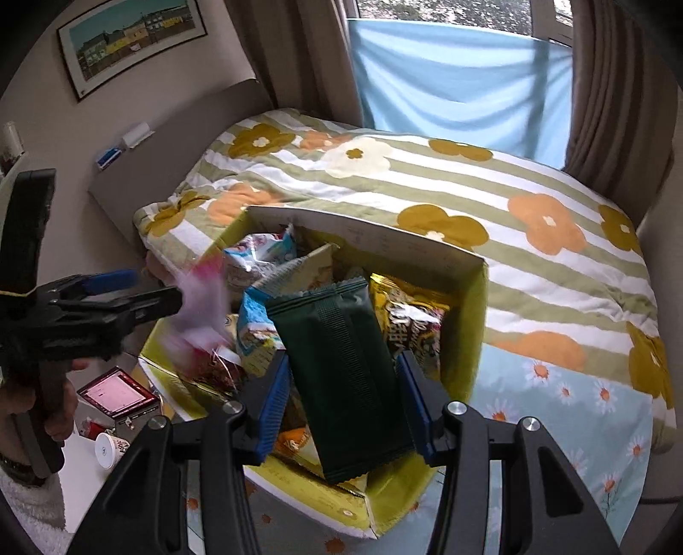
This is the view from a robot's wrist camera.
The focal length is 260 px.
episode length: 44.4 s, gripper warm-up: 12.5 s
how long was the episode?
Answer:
the episode was 44.4 s long.
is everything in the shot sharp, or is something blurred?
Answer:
the pink thing by the gripper on the left is blurred, while most of the rest is fairly clear.
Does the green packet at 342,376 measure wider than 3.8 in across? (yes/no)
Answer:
No
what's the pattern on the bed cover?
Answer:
stripes with big flowers
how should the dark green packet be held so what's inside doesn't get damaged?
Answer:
grip it gently, don't squeeze hard
